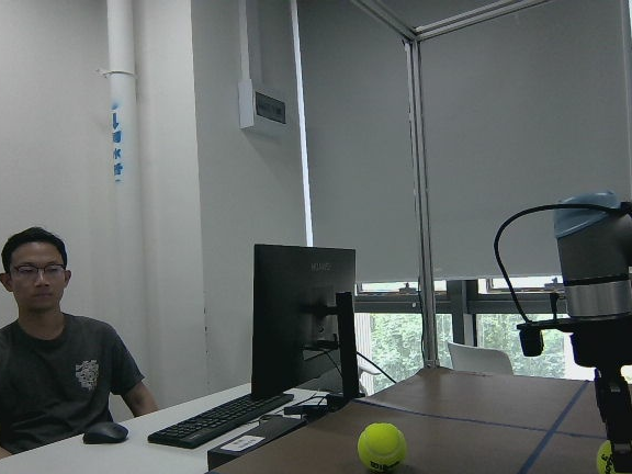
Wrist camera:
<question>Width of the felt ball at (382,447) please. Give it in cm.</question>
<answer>6.7 centimetres.</answer>
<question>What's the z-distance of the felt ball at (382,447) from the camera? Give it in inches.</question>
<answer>27.6 inches.</answer>
